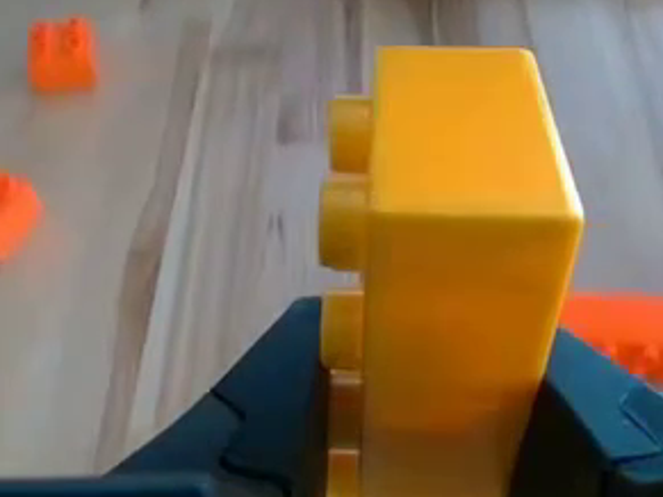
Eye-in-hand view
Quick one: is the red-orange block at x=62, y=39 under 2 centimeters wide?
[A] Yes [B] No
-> [B] No
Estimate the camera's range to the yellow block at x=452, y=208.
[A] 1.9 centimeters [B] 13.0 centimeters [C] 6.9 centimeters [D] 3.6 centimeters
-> [C] 6.9 centimeters
